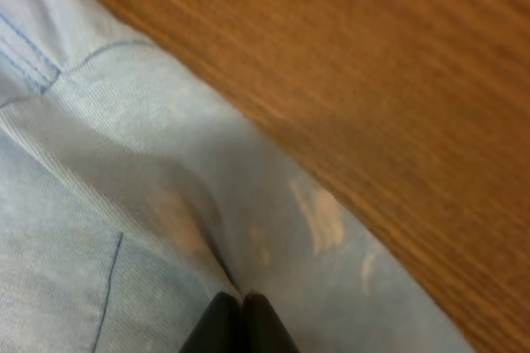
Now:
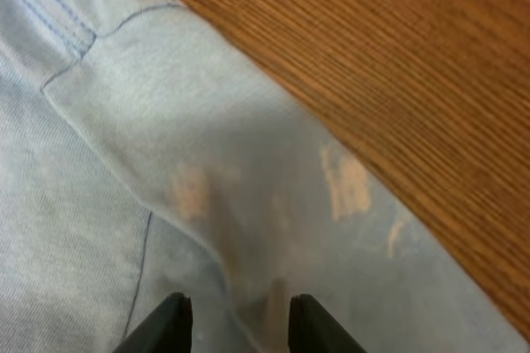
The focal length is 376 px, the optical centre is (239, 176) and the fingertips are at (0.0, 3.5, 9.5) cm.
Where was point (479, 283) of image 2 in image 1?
[450, 314]
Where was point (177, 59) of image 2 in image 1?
[145, 92]
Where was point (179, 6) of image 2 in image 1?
[146, 42]
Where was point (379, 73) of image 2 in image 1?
[348, 107]
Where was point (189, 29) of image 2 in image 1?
[157, 63]
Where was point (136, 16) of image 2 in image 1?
[103, 51]
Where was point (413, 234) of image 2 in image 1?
[386, 267]
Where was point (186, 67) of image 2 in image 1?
[154, 100]
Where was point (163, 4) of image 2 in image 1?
[130, 40]
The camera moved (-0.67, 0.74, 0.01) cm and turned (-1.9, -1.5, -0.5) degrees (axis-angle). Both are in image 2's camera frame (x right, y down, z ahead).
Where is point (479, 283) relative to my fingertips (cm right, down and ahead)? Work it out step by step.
Match in image 1: (450, 314)
Lens distortion: small
With the camera's turn undone = (450, 314) rotated by (1.9, 1.5, 0.5) degrees = (459, 304)
Shift in y = 304 - 283 = 21 px
Pixels from centre = 304 - 176 = 128 px
Depth = (focal length * move down - pixels from centre * move ahead) / shift = (376 * 0.74 - 128 * 0.01) / 21 = (278.24 - 1.28) / 21 = 276.96 / 21 = 13.2 cm
Right of the camera ~ 8.6 cm
Down from the camera ~ 3.8 cm
Offset = (right, down, depth) - fingertips = (8.6, 3.8, 13.2) - (0.0, 3.5, 9.5) = (8.6, 0.3, 3.7) cm
Between the fingers? no
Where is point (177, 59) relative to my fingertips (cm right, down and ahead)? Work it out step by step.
Match in image 1: (145, 92)
Lens distortion: small
With the camera's turn undone = (145, 92) rotated by (1.9, 1.5, 0.5) degrees = (155, 79)
Shift in x = 155 - 177 = -22 px
Pixels from centre = 155 - 239 = -84 px
Depth = (focal length * move right - pixels from centre * move ahead) / shift = (376 * (-0.67) - (-84) * 0.01) / (-22) = (-251.92 - (-0.84)) / (-22) = -251.08 / (-22) = 11.4 cm
Right of the camera = (x - centre x) * depth / focal length = (177 - 239) * 11.4 / 376 = -1.9 cm
Down from the camera = (y - centre y) * depth / focal length = (59 - 176) * 11.4 / 376 = -3.5 cm
Offset = (right, down, depth) - fingertips = (-1.9, -3.5, 11.4) - (0.0, 3.5, 9.5) = (-1.9, -7.0, 1.9) cm
Between the fingers? no
